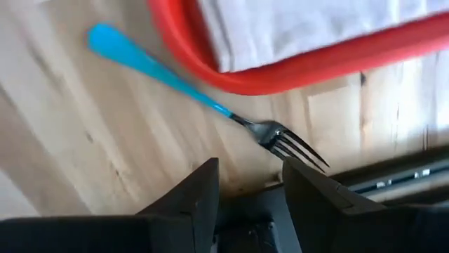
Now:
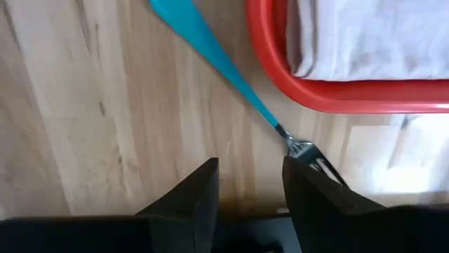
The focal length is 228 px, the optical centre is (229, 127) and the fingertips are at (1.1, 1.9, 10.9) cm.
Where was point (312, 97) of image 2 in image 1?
[249, 85]
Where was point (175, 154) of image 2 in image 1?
[158, 159]
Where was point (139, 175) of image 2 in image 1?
[137, 181]
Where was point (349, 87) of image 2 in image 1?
[285, 65]
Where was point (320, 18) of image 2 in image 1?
[226, 19]
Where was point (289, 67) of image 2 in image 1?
[216, 66]
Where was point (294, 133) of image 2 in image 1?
[253, 117]
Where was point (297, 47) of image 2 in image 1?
[213, 48]
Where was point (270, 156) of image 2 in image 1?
[239, 141]
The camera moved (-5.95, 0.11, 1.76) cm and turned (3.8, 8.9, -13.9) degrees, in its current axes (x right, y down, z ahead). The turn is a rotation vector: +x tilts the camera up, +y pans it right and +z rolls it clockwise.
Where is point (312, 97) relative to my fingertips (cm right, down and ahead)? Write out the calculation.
Same point in image 1: (249, 85)
Lens distortion: small
Without the rotation = (249, 85) rotated by (-3.8, -8.9, 13.9) degrees = (221, 102)
Disparity in x = 221 − 312 = -91 px
Pixels from centre = 221 − 229 = -8 px
Depth = (focal length × move right − pixels from centre × move ahead) ÷ disparity = (228 × (-5.95) − (-8) × 1.76) ÷ (-91) = (-1356.6 − (-14.08)) ÷ (-91) = -1342.52 ÷ (-91) = 14.8 cm
Right of the camera = (x − centre x) × depth ÷ focal length = (312 − 229) × 14.8 ÷ 228 = 5.4 cm
Down from the camera = (y − centre y) × depth ÷ focal length = (97 − 127) × 14.8 ÷ 228 = -1.9 cm
Offset = (right, down, depth) − fingertips = (5.4, -1.9, 14.8) − (1.1, 1.9, 10.9) = (4.3, -3.8, 3.9) cm
Between the fingers? no
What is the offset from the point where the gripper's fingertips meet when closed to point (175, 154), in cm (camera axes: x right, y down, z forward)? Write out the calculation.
Same point in image 1: (158, 159)
Lens distortion: small
Without the rotation = (158, 159) rotated by (-3.8, -8.9, 13.9) degrees = (108, 153)
Disparity in x = 108 − 175 = -67 px
Pixels from centre = 108 − 229 = -121 px
Depth = (focal length × move right − pixels from centre × move ahead) ÷ disparity = (228 × (-5.95) − (-121) × 1.76) ÷ (-67) = (-1356.6 − (-212.96)) ÷ (-67) = -1143.64 ÷ (-67) = 17.1 cm
Right of the camera = (x − centre x) × depth ÷ focal length = (175 − 229) × 17.1 ÷ 228 = -4.1 cm
Down from the camera = (y − centre y) × depth ÷ focal length = (154 − 127) × 17.1 ÷ 228 = 2.0 cm
Offset = (right, down, depth) − fingertips = (-4.1, 2.0, 17.1) − (1.1, 1.9, 10.9) = (-5.2, 0.1, 6.2) cm
Between the fingers? no
